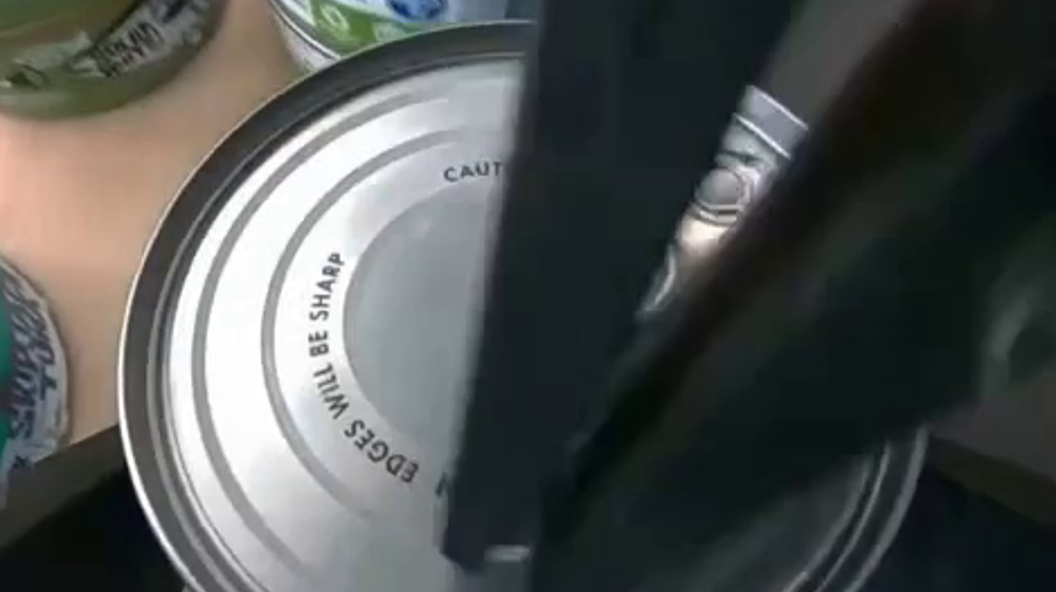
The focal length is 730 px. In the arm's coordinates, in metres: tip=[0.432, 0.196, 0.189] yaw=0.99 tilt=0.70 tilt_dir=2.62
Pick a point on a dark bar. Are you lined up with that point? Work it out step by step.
Dark bar: pixel (611, 217)
Where the gripper would land if it went straight down: (503, 418)
Offset right in the picture ~ 0.004 m
Offset up in the picture ~ 0.001 m
Picture right, in the arm's axes = (cos(yaw), sin(yaw)) = (cos(0.99), sin(0.99)) = (0.549, 0.836)
Picture up, in the arm's axes = (-sin(yaw), cos(yaw)) = (-0.836, 0.549)
Move = offset right * picture right + offset up * picture up = 0.004 * (0.549, 0.836) + 0.001 * (-0.836, 0.549) = (0.001, 0.004) m
Goal = tip + move = (0.432, 0.196) + (0.001, 0.004) = (0.433, 0.200) m
Length of the move = sqrt(0.001**2 + 0.004**2) = 0.004 m
Lined up (within 0.02 m)? 0.004 < 0.02, so yes
